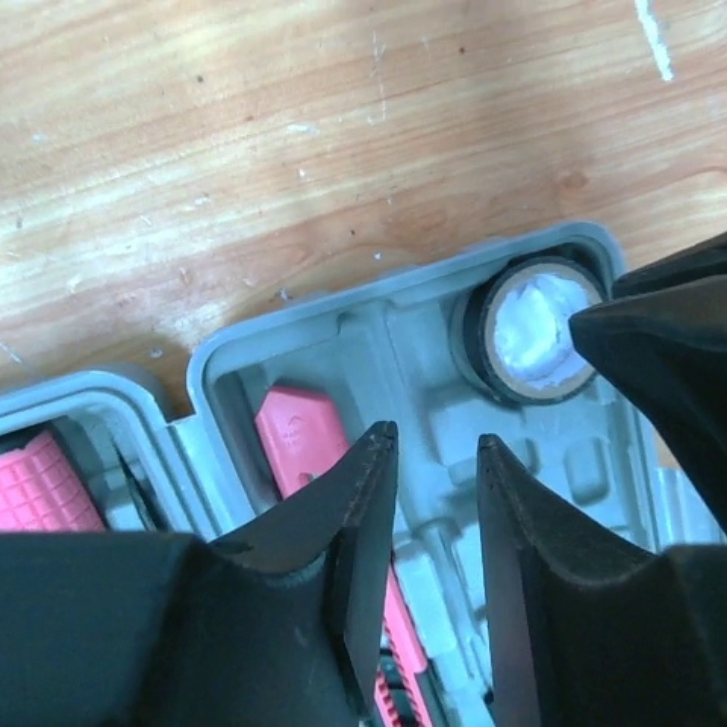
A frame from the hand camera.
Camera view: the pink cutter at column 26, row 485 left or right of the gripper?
The pink cutter at column 26, row 485? left.
